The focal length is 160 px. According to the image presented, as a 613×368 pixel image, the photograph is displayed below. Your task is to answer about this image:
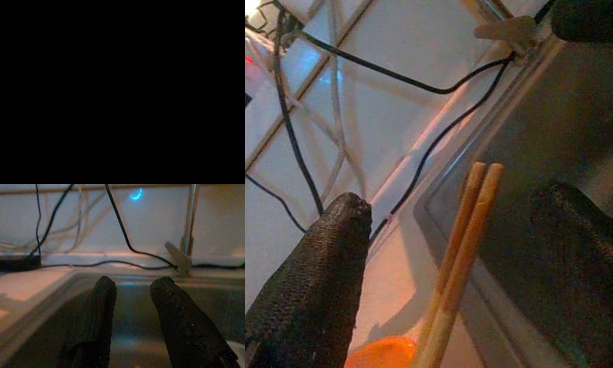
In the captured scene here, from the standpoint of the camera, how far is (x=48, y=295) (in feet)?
0.951

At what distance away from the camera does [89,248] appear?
0.429 metres

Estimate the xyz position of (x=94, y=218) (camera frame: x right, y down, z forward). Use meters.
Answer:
(-0.069, -0.140, 0.386)

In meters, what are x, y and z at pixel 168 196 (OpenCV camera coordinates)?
(0.104, -0.176, 0.342)

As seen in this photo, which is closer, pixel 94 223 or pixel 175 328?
pixel 175 328

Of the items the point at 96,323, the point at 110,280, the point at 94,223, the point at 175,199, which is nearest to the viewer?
the point at 96,323

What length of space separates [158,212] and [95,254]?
0.196 meters

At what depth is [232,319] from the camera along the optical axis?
12.73 inches

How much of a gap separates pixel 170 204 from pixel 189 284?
0.184 meters

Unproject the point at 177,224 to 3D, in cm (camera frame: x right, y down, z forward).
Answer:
(13.1, -11.7, 35.7)

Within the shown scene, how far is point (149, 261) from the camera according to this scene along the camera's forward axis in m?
0.398

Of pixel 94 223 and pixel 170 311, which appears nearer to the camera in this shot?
pixel 170 311

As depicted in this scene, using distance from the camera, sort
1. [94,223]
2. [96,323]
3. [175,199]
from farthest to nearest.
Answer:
1. [94,223]
2. [175,199]
3. [96,323]

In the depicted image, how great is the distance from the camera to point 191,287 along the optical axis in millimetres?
325

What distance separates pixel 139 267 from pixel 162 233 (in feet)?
0.339

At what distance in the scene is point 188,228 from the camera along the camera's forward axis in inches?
12.82

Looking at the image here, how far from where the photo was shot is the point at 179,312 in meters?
0.067

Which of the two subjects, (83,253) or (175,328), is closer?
(175,328)

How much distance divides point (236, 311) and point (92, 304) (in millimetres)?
360

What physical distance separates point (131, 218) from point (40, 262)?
0.285 m

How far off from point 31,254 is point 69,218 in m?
0.137

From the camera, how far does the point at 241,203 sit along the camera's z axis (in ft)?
1.093

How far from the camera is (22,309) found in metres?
0.247
